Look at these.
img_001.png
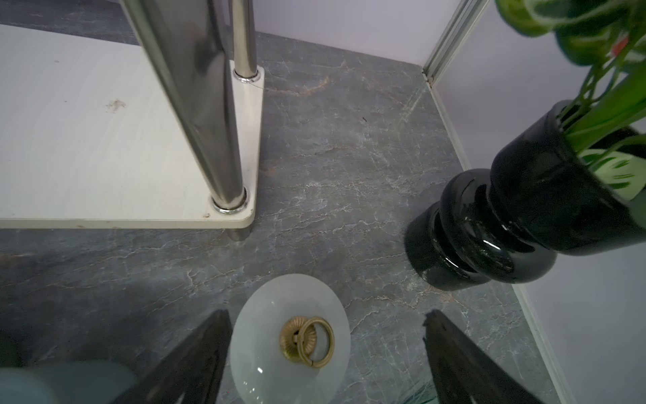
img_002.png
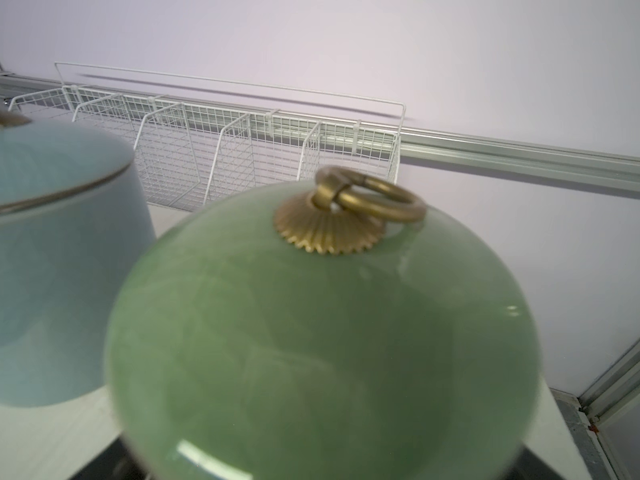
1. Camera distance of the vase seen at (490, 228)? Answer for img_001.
It's roughly 0.193 meters from the lens.
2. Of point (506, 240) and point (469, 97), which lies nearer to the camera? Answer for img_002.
Point (469, 97) is closer to the camera.
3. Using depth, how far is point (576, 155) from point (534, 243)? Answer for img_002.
Approximately 0.126 meters.
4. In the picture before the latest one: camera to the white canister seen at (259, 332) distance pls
It's 0.142 meters away.
